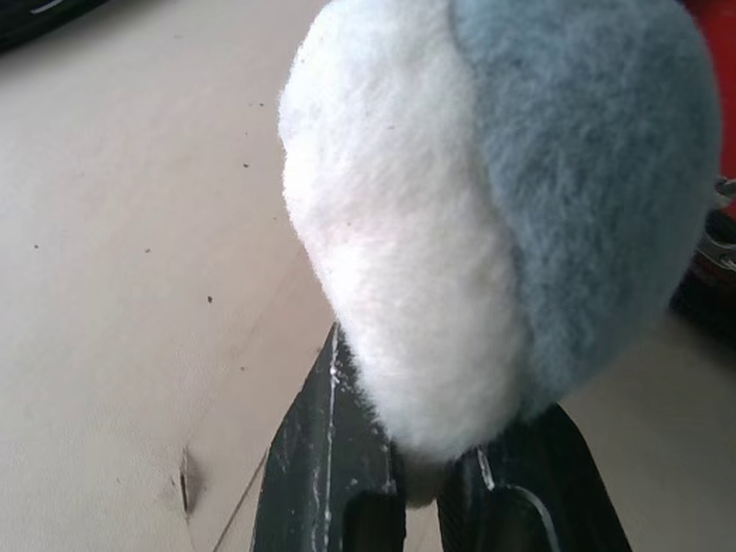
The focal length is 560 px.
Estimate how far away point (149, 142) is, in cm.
17.2
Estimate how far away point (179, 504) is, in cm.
11.5
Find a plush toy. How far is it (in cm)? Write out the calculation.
Position in the image: (509, 188)
Edge pixels: (308, 253), (716, 85)
Span in pixels = √((716 − 308)² + (253 − 85)²) = 441 px
Physical span ≈ 4.7 cm
Depth = focal length × physical span / span in pixels = 560 × 4.7 / 441 = 6.0 cm
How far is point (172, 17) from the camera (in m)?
0.205
